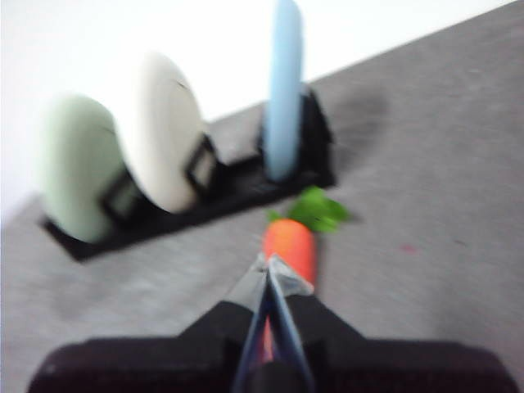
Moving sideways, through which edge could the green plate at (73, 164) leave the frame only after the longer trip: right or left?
right
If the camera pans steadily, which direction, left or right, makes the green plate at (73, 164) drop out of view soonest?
right
